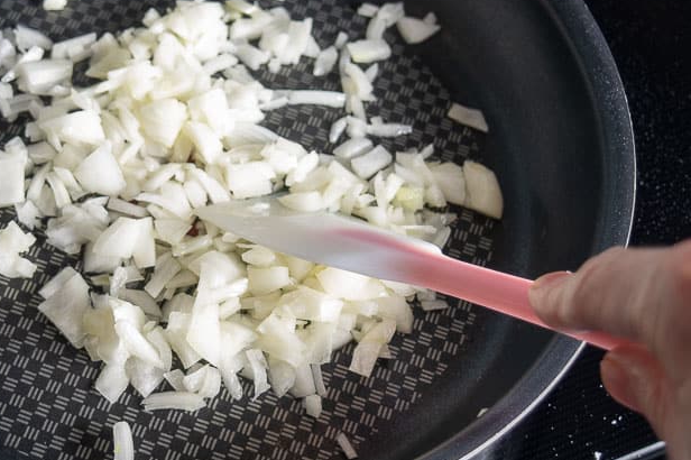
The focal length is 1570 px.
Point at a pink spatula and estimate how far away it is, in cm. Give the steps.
Position in the image: (378, 255)
Endpoints: (203, 208), (617, 339)
Span in pixels = sqrt((617 - 203)^2 + (339 - 208)^2) = 434 px
Actual span ≈ 11.9 cm
Distance = focal length * actual span / span in pixels = 1570 * 11.9 / 434 = 43.0 cm
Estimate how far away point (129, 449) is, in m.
0.456
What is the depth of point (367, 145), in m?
0.519
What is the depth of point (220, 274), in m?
0.474
